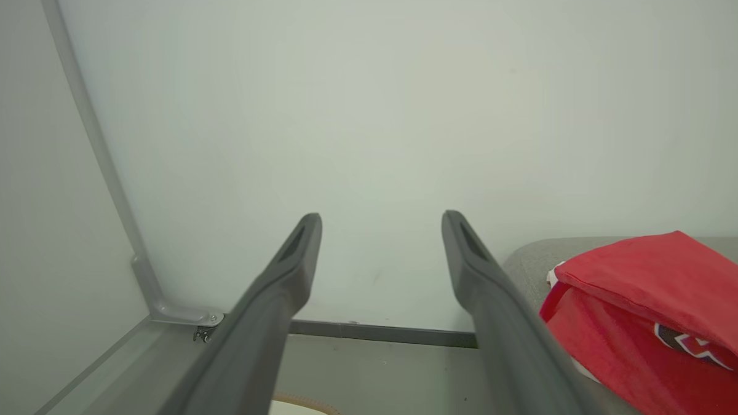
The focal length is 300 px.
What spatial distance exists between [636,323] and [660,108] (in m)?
0.380

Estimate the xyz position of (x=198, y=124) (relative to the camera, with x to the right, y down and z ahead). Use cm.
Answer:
(-34.3, -16.8, 60.6)

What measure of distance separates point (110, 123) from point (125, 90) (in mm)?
95

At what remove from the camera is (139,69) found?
57.9 cm

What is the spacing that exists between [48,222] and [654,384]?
913mm

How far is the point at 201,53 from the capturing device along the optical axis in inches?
21.47

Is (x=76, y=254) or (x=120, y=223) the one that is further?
(x=120, y=223)

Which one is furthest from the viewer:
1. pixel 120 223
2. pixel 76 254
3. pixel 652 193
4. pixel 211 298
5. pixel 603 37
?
pixel 211 298

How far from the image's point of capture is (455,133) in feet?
1.707

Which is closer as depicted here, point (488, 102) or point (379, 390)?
point (488, 102)

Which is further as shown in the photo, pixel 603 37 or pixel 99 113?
pixel 99 113

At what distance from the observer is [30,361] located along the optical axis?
51.8 cm

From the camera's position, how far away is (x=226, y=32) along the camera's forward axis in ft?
1.714

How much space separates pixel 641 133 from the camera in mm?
462

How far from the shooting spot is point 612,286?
263mm

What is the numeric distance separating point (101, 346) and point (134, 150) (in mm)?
448

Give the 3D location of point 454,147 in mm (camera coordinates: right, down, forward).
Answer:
(148, -104, 530)

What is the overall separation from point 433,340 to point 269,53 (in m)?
0.698

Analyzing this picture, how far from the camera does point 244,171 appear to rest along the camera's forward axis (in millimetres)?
631

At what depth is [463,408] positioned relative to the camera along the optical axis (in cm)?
59.2

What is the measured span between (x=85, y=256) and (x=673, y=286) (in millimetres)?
945

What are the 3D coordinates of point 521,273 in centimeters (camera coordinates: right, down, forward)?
(22.4, 9.8, 44.9)

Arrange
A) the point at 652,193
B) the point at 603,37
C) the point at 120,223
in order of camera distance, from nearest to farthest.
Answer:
1. the point at 603,37
2. the point at 652,193
3. the point at 120,223
